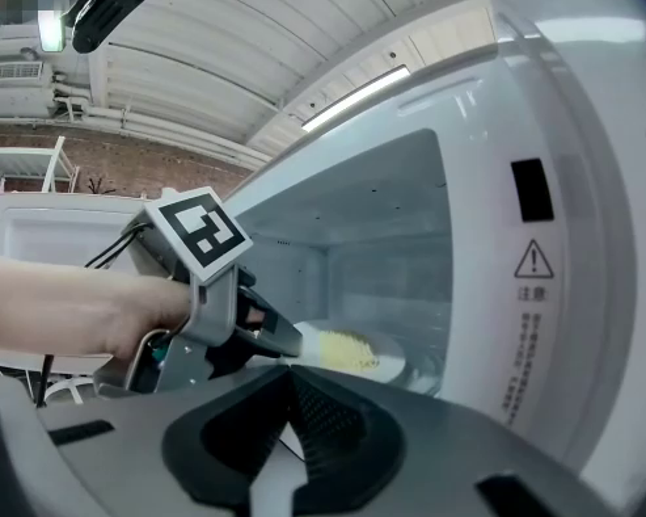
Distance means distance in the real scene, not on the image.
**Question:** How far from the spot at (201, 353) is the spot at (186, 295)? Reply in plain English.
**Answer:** Straight-line distance, the spot at (186, 295) to the spot at (201, 353): 1.6 inches.

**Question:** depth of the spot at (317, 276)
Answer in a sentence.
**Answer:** The z-distance from the camera to the spot at (317, 276) is 15.1 inches.

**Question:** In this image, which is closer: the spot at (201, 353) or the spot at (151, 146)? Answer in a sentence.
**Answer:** When the spot at (201, 353) and the spot at (151, 146) are compared by distance to the camera, the closer is the spot at (201, 353).

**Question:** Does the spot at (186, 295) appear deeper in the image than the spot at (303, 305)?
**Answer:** no

